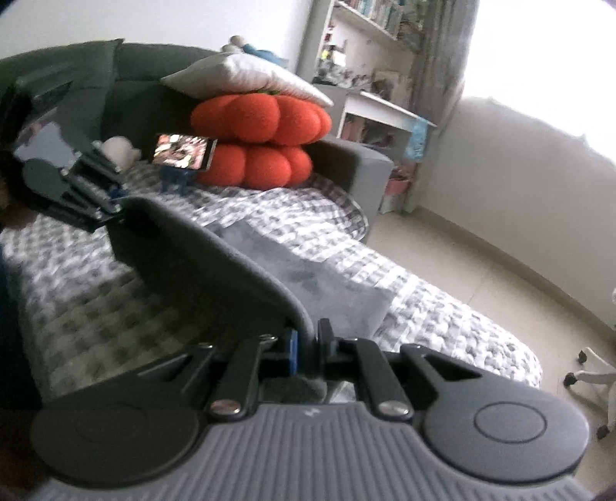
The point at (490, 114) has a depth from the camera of 1.604 m.
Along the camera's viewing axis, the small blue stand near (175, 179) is 0.606 m out.
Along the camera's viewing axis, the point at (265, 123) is 0.599 m out.
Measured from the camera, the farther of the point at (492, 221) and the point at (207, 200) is the point at (492, 221).
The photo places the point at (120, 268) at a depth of 0.312 m.
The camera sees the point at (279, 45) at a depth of 1.189 m.
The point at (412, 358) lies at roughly 0.076 m from the camera.
